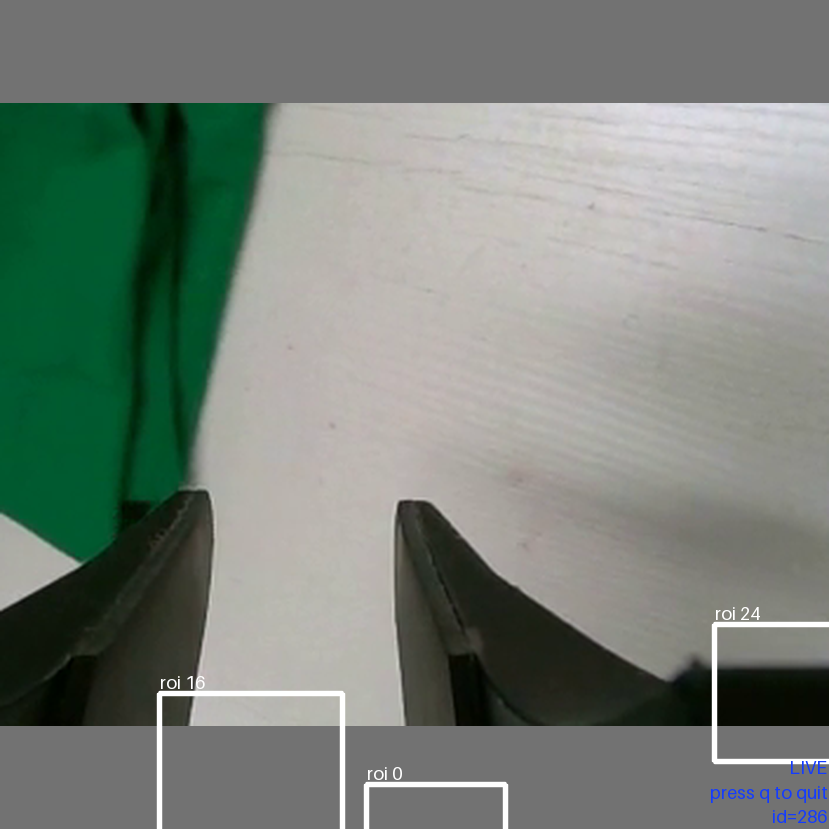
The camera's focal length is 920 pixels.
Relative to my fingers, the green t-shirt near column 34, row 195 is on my left.
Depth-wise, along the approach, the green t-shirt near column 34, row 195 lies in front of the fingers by 7.9 inches.
